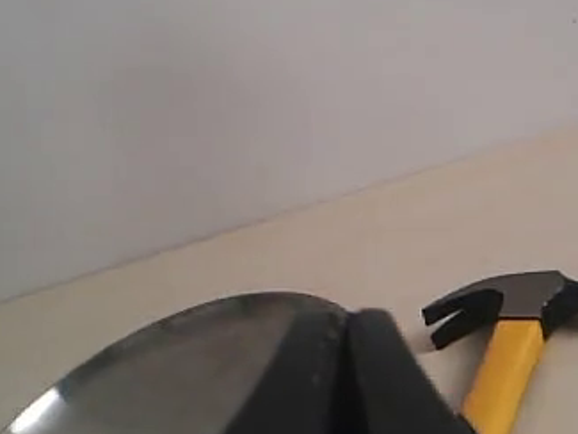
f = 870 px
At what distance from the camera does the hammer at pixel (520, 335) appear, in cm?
45.0
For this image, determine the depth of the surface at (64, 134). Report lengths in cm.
73.9
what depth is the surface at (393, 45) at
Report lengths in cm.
67.3
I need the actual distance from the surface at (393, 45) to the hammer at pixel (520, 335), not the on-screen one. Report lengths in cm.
29.8
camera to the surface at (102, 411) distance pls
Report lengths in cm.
58.6
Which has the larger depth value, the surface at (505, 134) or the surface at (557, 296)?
surface at (505, 134)
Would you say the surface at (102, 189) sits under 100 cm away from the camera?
yes
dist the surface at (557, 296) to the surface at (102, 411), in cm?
29.8
